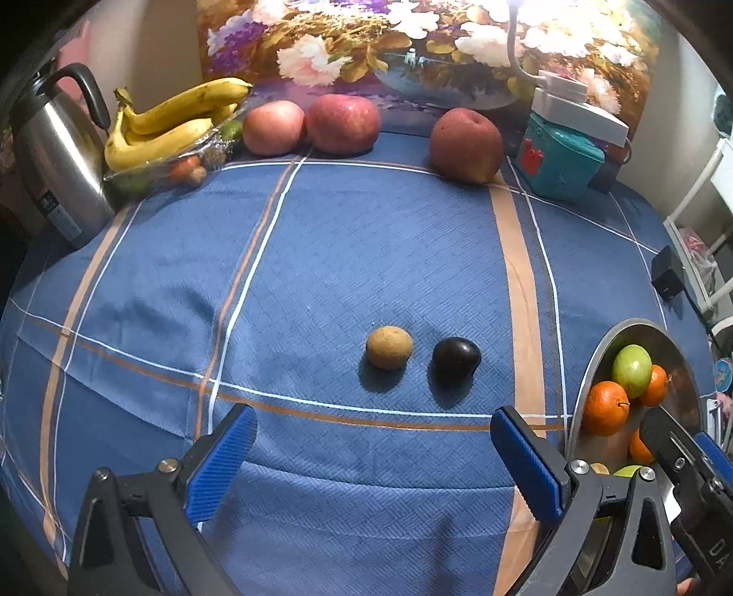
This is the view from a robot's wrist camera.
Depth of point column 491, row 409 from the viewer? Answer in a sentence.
The estimated depth of point column 491, row 409 from the camera is 158mm.
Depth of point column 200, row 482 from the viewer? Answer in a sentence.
The estimated depth of point column 200, row 482 from the camera is 61mm.
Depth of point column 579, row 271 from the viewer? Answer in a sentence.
The estimated depth of point column 579, row 271 from the camera is 207mm.
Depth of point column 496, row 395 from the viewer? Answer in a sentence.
The estimated depth of point column 496, row 395 from the camera is 162mm.
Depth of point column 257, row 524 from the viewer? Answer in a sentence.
The estimated depth of point column 257, row 524 from the camera is 124mm.
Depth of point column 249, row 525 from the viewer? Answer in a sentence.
The estimated depth of point column 249, row 525 from the camera is 124mm.
